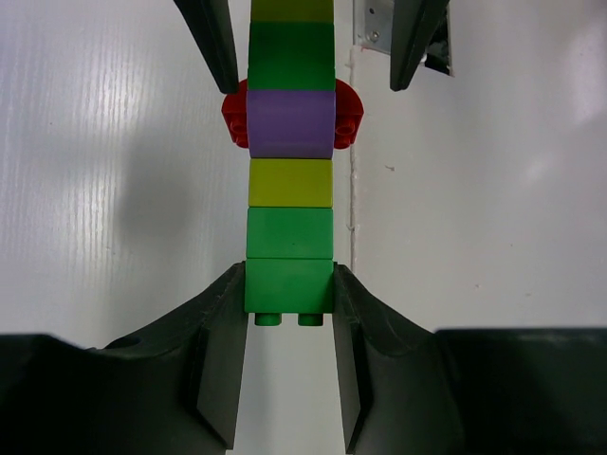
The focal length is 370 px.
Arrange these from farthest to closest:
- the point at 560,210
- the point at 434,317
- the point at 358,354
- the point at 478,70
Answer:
the point at 560,210 → the point at 478,70 → the point at 434,317 → the point at 358,354

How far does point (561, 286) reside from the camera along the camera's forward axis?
1.476ft

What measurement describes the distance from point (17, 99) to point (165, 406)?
10.95 inches

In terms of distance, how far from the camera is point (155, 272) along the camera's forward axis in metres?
0.27

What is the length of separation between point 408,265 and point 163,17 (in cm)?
30.2

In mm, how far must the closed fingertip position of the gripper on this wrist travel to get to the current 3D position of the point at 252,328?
161

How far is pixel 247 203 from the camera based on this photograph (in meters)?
0.30

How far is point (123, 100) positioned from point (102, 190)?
0.07 metres

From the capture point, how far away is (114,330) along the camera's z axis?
0.25 m

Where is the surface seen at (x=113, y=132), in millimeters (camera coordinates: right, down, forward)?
(-141, -70, 269)

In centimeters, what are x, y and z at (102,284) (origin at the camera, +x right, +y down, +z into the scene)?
(-14.1, 3.9, 25.4)

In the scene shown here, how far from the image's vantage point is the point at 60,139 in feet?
0.83

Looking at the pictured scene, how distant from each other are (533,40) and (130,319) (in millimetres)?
577

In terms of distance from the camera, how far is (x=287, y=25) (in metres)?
0.14

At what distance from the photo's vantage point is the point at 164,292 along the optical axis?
0.886 ft

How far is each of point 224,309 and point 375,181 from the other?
0.906 ft

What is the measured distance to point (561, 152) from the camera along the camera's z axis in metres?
0.48

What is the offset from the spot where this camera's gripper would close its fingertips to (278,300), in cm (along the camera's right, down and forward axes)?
(-0.3, 0.7, -1.7)

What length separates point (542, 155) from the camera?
466mm

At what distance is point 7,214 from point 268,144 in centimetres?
20.6

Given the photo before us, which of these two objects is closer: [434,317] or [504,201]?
[434,317]

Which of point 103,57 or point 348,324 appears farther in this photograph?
point 103,57

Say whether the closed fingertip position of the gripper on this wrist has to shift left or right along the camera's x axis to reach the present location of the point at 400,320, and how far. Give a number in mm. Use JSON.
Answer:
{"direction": "right", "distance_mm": 29}

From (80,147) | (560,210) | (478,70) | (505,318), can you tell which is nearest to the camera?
(80,147)

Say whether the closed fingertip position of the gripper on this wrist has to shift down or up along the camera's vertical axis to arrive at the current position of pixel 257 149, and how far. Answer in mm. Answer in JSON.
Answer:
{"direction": "up", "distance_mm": 48}

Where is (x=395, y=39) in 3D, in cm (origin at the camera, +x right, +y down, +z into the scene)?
(3.4, -7.2, 14.1)

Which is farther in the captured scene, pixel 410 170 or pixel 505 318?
pixel 505 318
